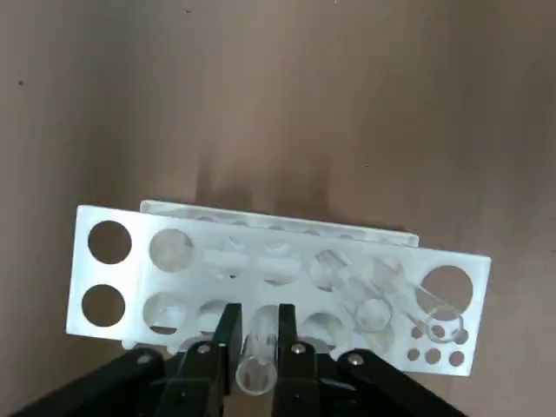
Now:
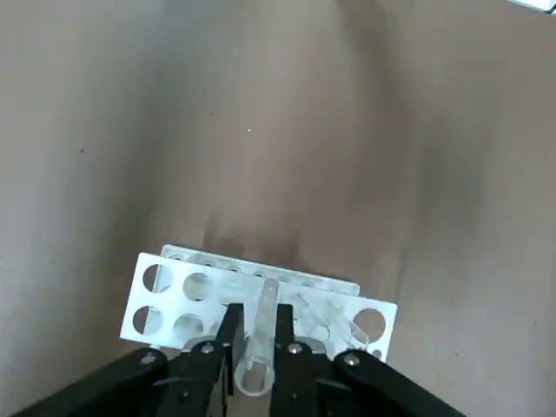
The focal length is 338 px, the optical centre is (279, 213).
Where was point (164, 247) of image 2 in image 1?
[143, 202]
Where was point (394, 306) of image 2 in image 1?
[486, 259]
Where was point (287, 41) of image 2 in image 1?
out of view
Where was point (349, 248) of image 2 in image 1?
[399, 186]
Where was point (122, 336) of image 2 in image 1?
[69, 331]
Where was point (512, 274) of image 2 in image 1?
out of view
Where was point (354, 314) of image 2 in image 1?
[422, 275]
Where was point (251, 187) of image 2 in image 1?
[254, 111]
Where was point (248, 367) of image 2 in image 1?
moved
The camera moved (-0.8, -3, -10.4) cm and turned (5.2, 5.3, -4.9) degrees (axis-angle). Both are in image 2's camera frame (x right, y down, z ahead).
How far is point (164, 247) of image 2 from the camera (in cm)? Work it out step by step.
Match in image 1: (143, 202)
Lens distortion: small
With the camera's turn undone = (143, 202) rotated by (-5.2, -5.3, 4.9) degrees = (105, 219)
Shift in x = 105 − 164 = -59 px
Pixels from centre = 105 − 279 = -174 px
Depth = (focal length × move right − pixels from centre × move ahead) / shift = (338 × (-0.8) − (-174) × (-10.4)) / (-59) = (-270.4 − 1809.6) / (-59) = -2080 / (-59) = 35.3 cm
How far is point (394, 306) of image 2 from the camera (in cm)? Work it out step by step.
Match in image 1: (486, 259)
Lens distortion: small
With the camera's turn undone = (486, 259) rotated by (-5.2, -5.3, 4.9) degrees = (443, 303)
Shift in x = 443 − 394 = 49 px
Pixels from centre = 443 − 279 = 164 px
Depth = (focal length × move right − pixels from centre × move ahead) / shift = (338 × (-0.8) − 164 × (-10.4)) / 49 = (-270.4 − (-1705.6)) / 49 = 1435.2 / 49 = 29.3 cm
